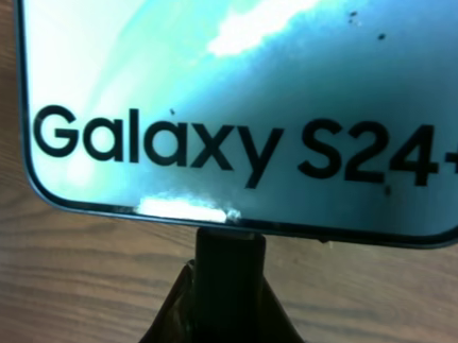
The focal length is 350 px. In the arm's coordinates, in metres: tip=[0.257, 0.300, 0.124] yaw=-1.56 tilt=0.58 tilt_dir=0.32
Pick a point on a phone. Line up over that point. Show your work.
Phone: pixel (269, 101)
Going straight down, the gripper lands at: (274, 236)
Gap right in the picture: about 0.015 m
Gap up in the picture: about 0.038 m
Picture right, in the arm's axes = (cos(yaw), sin(yaw)) = (cos(-1.56), sin(-1.56)) = (0.011, -1.000)
Picture up, in the arm's axes = (-sin(yaw), cos(yaw)) = (1.000, 0.011)
Move = gap right * picture right + gap up * picture up = 0.015 * (0.011, -1.000) + 0.038 * (1.000, 0.011) = (0.038, -0.015) m
Target = tip + move = (0.257, 0.300) + (0.038, -0.015) = (0.295, 0.285) m
Distance to move = sqrt(0.038^2 + (-0.015)^2) = 0.041 m
Already lined up (within 0.02 m)? 0.041 >= 0.02, so no
